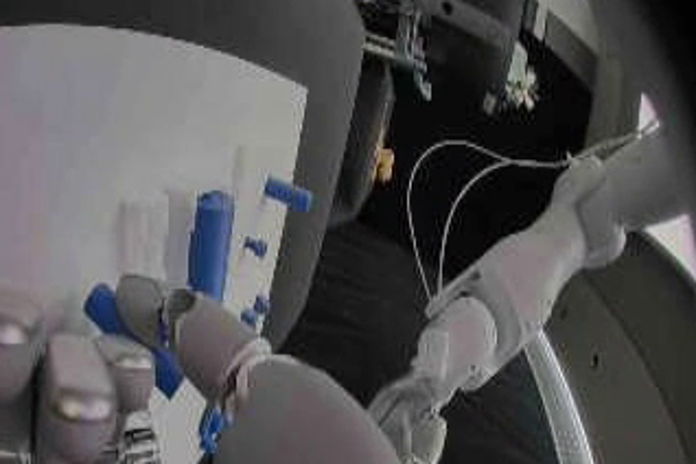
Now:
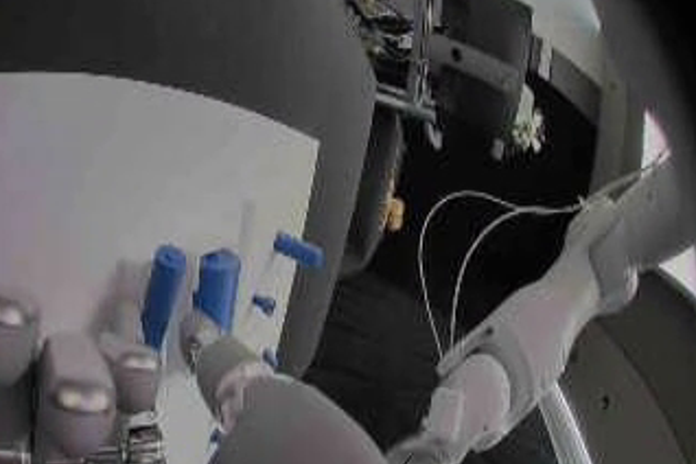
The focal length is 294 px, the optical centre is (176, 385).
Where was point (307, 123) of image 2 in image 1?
[296, 71]
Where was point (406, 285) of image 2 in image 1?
[395, 235]
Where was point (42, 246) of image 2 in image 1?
[49, 191]
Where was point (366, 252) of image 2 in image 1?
[356, 202]
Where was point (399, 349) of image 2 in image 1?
[389, 297]
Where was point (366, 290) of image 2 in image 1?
[357, 240]
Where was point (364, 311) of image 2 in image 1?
[354, 260]
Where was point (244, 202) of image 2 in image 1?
[235, 147]
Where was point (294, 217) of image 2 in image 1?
[284, 162]
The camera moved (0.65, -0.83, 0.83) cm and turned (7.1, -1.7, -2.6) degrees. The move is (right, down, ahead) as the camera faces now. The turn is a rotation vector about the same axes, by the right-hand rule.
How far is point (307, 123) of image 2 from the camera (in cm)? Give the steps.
In image 1: (296, 71)
Lens distortion: too large to triangulate
Estimated depth ≈ 23.7 cm
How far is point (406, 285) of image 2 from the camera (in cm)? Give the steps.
In image 1: (395, 235)
Lens distortion: too large to triangulate
Estimated depth ≈ 235.7 cm
